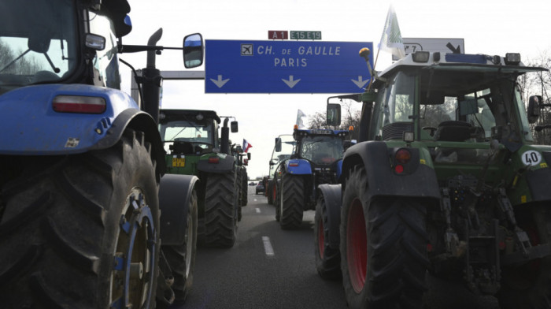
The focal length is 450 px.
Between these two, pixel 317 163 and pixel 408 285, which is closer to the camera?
pixel 408 285

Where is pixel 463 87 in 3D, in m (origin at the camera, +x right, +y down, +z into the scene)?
(1.94, -0.70, 4.68)

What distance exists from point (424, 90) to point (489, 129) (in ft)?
2.52

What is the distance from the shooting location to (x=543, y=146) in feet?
13.2

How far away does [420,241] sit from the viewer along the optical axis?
3.38m

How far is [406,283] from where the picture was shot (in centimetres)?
336

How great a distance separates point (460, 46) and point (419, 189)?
17656 millimetres

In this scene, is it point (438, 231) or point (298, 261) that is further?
point (298, 261)

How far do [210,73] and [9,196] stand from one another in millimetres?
14696

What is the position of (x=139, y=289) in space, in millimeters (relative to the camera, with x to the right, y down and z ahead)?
(-749, 745, 2496)

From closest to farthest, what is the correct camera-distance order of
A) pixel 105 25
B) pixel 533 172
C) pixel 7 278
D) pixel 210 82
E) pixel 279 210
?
1. pixel 7 278
2. pixel 105 25
3. pixel 533 172
4. pixel 279 210
5. pixel 210 82

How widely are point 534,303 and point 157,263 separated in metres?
2.96

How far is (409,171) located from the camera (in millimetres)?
3523

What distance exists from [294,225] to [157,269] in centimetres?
795

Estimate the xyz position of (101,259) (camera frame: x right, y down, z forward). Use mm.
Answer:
(-665, 402, 1732)

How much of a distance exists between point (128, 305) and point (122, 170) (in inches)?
26.3

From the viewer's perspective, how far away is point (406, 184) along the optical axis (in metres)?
3.46

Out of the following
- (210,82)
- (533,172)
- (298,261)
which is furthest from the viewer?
(210,82)

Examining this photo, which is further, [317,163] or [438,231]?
[317,163]

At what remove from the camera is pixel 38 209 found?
1.67m

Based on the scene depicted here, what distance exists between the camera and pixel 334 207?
5352mm

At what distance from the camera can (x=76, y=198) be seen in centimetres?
173

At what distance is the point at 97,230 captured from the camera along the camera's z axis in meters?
1.73
